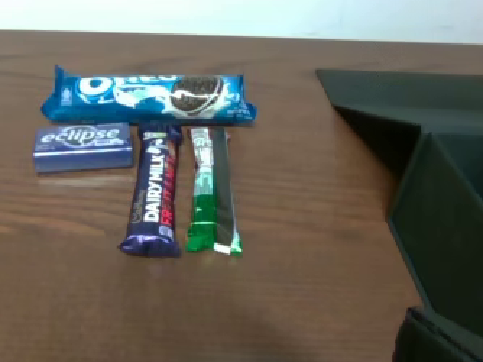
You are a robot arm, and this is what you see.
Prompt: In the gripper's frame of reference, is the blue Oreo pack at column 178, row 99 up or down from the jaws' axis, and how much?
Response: The TCP, moving up or down in the tool frame to center on the blue Oreo pack at column 178, row 99, needs to go 2.2 in down.

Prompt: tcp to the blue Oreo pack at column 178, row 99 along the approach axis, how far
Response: Counting only the direction the gripper points, the blue Oreo pack at column 178, row 99 is ahead of the jaw tips by 12.7 in.

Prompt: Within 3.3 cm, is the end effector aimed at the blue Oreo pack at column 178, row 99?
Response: no

